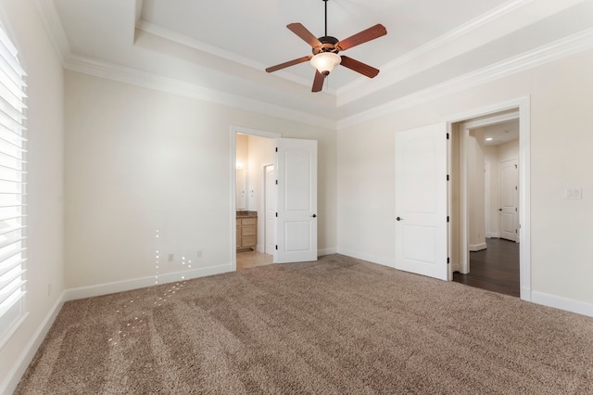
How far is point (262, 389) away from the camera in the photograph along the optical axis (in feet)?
5.39

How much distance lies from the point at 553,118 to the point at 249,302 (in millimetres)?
4106

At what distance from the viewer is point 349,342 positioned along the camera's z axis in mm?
2178

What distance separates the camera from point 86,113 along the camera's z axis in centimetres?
320

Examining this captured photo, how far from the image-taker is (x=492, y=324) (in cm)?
248

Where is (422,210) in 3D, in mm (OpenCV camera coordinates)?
(2015, 216, 4105)

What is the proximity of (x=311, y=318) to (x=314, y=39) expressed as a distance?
2683mm

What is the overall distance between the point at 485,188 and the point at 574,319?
6660mm

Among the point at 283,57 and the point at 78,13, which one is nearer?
the point at 78,13

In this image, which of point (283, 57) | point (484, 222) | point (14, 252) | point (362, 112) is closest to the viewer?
point (14, 252)

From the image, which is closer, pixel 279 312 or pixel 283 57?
pixel 279 312

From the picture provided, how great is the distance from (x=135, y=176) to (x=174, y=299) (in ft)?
5.72

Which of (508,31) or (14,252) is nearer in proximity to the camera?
(14,252)

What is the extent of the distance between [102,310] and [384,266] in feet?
13.5

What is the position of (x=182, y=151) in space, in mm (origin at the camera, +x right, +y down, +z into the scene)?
(-1728, -698, 3895)

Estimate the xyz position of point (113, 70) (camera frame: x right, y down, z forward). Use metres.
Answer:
(-2.38, -1.66, 3.32)

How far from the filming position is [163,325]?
246cm

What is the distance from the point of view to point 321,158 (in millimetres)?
5523

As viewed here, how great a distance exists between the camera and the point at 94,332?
2.34 metres

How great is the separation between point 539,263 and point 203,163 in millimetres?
4665

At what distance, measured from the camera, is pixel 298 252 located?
4953mm

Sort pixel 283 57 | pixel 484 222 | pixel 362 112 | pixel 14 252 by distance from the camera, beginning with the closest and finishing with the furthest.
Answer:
pixel 14 252, pixel 283 57, pixel 362 112, pixel 484 222

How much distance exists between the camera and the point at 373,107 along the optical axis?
4.79 meters
